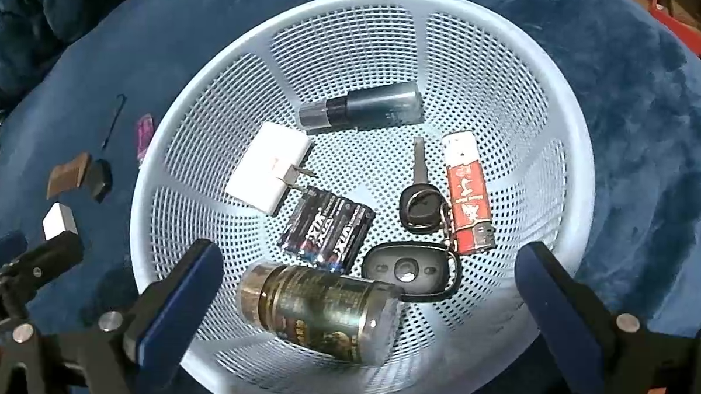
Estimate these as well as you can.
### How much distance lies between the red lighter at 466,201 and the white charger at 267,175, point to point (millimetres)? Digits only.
138

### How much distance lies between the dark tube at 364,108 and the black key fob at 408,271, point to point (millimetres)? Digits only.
118

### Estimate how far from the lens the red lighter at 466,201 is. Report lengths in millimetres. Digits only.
210

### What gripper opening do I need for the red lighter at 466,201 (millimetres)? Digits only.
24

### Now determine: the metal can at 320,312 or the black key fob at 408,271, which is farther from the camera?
black key fob

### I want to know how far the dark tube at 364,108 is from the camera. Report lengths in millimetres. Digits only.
256

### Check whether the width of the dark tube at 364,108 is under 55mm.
Yes

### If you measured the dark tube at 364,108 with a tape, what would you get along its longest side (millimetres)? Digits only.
94

